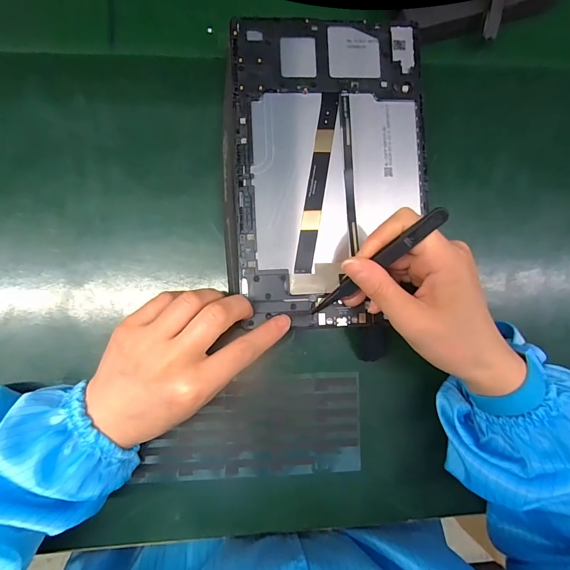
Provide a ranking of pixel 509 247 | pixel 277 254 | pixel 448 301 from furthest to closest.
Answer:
pixel 509 247 → pixel 277 254 → pixel 448 301

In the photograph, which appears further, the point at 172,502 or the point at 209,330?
the point at 172,502

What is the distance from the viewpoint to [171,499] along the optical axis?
27.3 cm

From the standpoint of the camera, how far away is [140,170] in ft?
0.933

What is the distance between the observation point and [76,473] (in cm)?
21.2

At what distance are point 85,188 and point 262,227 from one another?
15.0 cm

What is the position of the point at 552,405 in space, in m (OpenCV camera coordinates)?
(0.173, 0.078, 0.221)

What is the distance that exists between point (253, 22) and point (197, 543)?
41.7 centimetres

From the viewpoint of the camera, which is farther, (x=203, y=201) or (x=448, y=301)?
(x=203, y=201)

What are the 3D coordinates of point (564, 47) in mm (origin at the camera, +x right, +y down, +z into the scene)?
(274, -232, 334)

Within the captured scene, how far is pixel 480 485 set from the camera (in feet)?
0.784

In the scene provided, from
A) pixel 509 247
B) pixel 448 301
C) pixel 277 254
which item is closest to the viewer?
pixel 448 301

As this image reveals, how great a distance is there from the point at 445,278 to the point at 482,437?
138mm

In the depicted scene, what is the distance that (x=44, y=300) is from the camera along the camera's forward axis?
272 millimetres

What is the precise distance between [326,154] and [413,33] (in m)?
0.128

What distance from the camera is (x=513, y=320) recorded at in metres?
0.302

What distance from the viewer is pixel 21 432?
0.206 m

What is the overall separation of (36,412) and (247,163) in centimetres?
22.1

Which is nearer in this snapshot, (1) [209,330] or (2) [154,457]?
(1) [209,330]

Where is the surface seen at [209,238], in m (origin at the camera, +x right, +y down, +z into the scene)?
(-0.063, -0.039, 0.287)

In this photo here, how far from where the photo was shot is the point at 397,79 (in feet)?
0.904

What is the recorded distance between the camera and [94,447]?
0.220 metres

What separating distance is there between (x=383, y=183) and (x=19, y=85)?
0.988ft
